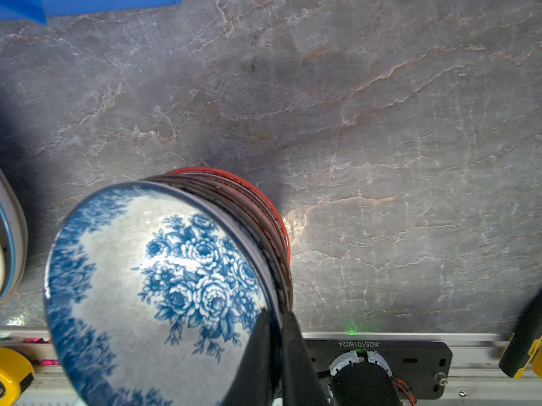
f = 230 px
What's the difference between how far point [34, 211] is and how far point [365, 87] is from the camera?
A. 0.041 m
B. 0.086 m
A.
closest to cam between point [74, 164] and point [71, 16]?
A. point [71, 16]
B. point [74, 164]
A.
Please report the distance between the lens and point [198, 100].
A. 0.029 m
B. 0.054 m
C. 0.184 m
D. 0.100 m
C.
Tell me how far it is between point [198, 100] and point [325, 261].
A. 0.177 m
B. 0.375 m
A.
Point [325, 261] is how far from the camera?
A. 0.367 m
B. 0.224 m
B.
distance camera point [376, 196]
A. 0.203 m
B. 0.369 m
A.
If you measured straight from point [71, 16] to point [74, 164] with a ruler, what would you get?
A. 0.050 m
B. 0.108 m
B.
